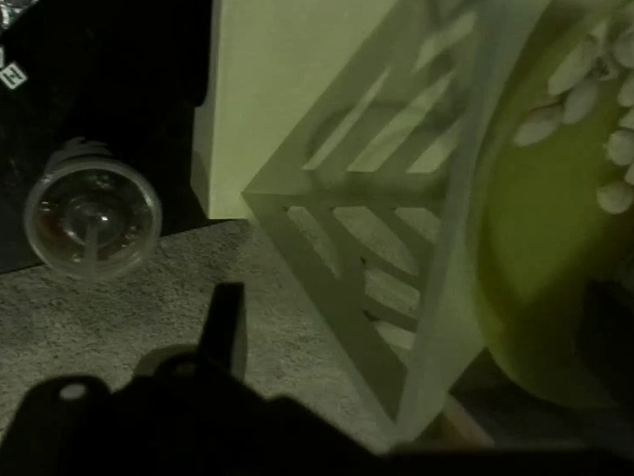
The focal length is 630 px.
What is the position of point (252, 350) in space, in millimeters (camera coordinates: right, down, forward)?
(-129, 225, 1272)

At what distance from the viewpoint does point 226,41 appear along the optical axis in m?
0.502

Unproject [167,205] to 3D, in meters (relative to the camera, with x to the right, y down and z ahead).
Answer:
(-0.151, -0.033, 0.635)

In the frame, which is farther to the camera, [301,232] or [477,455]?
[301,232]

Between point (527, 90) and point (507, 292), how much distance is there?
0.273 feet

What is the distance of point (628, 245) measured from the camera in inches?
10.74

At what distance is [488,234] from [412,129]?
36.5cm

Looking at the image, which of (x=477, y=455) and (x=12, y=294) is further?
(x=12, y=294)

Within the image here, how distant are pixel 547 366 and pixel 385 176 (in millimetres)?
360

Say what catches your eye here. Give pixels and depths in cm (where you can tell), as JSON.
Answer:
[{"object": "yellow bowl", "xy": [535, 234], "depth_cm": 25.6}, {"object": "clear cup", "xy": [92, 217]}]

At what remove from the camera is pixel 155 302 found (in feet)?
3.772

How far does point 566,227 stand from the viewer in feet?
0.853

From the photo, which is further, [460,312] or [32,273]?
[32,273]

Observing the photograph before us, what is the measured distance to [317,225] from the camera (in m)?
0.526

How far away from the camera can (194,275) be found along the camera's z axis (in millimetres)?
1156

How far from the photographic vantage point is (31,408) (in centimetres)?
10.3

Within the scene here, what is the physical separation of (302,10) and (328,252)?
199 mm

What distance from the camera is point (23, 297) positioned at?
1.058 metres
